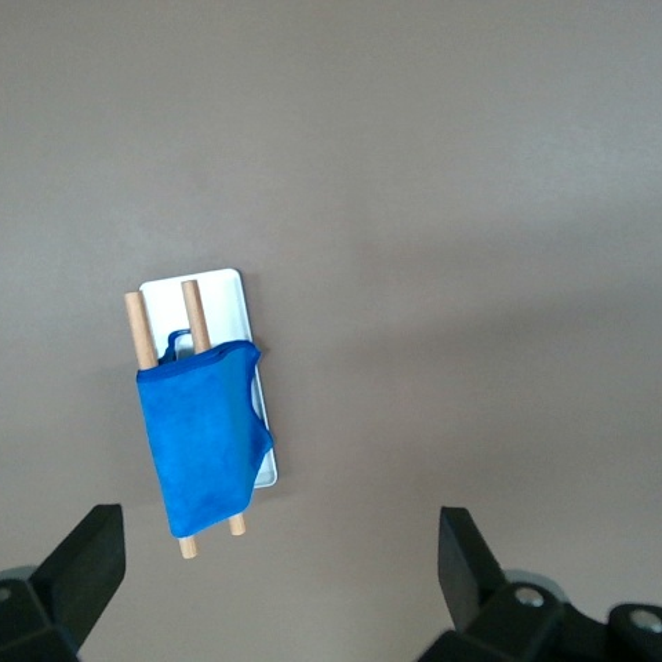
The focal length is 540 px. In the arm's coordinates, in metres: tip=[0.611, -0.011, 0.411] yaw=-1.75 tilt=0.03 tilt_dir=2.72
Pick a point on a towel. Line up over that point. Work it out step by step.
Towel: at (199, 437)
Where the gripper would land: (309, 350)
Gap right in the picture ≈ -0.095 m
Gap up in the picture ≈ -0.058 m
Picture right, in the arm's axes = (cos(yaw), sin(yaw)) = (cos(-1.75), sin(-1.75)) = (-0.178, -0.984)
Picture up, in the arm's axes = (-sin(yaw), cos(yaw)) = (0.984, -0.178)
Move = gap right × picture right + gap up × picture up = -0.095 × (-0.178, -0.984) + (-0.058) × (0.984, -0.178) = (-0.040, 0.104) m
Goal = tip + move = (0.611, -0.011) + (-0.040, 0.104) = (0.571, 0.093) m
Distance to move = √((-0.040)² + 0.104²) = 0.111 m
Lined up before moving (within 0.02 m)? 0.111 ≥ 0.02, so no
